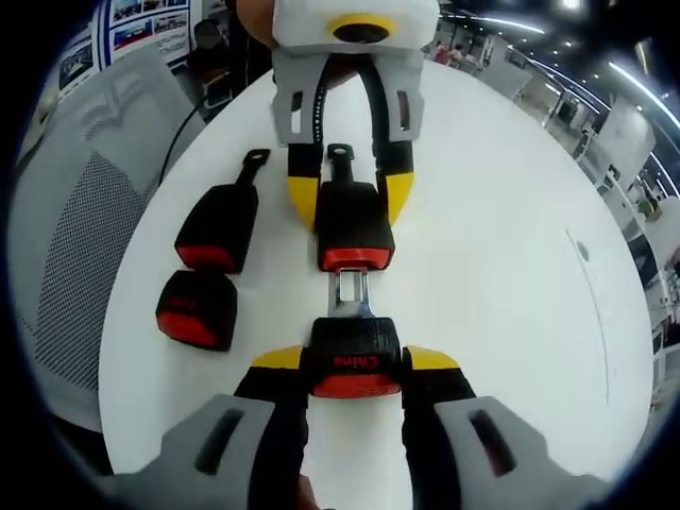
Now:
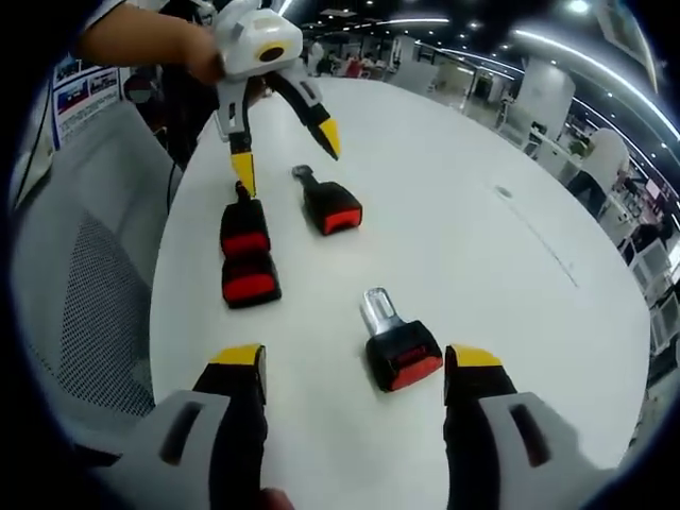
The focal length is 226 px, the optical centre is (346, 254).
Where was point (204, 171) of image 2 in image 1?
[227, 129]
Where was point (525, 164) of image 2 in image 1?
[603, 211]
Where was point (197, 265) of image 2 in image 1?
[162, 257]
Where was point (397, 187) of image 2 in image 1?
[467, 205]
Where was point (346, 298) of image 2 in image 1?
hidden
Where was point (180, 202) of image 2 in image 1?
[183, 164]
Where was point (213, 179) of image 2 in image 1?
[230, 140]
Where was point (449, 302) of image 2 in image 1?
hidden
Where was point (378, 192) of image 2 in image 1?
[438, 207]
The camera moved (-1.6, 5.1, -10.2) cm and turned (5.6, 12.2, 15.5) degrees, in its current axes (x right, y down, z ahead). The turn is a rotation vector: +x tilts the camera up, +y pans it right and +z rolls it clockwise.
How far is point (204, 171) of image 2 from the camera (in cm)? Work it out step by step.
Match in image 1: (227, 129)
Lens distortion: too large to triangulate
Depth ≈ 34.2 cm
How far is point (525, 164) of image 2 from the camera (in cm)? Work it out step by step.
Match in image 1: (603, 211)
Lens distortion: too large to triangulate
Depth ≈ 66.6 cm
